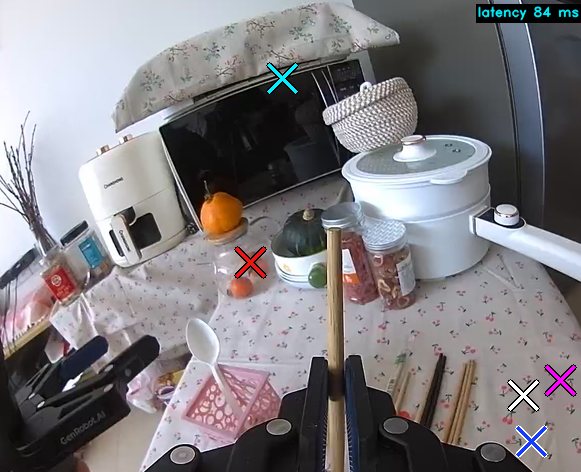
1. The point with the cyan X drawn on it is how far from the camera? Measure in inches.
23.3 inches
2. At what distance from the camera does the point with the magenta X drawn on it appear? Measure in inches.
8.5 inches
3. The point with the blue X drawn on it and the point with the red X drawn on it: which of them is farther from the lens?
the point with the red X drawn on it
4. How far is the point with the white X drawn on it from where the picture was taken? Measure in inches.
9.0 inches
